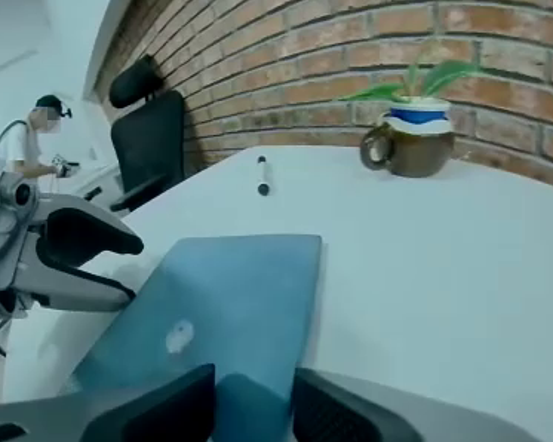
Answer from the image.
please estimate depth for the point at (337, 66)
Report lengths in cm. Just the number. -> 44.5
Tell me how far into the scene the point at (349, 398) sits, measured from the camera. Report lengths in cm. Just the number. -> 6.0
Need depth of the point at (146, 221) from the camera. Report lengths in cm. Just the number. -> 32.1
What is the depth value of the point at (106, 172) (cm)? Just the number. -> 129.8
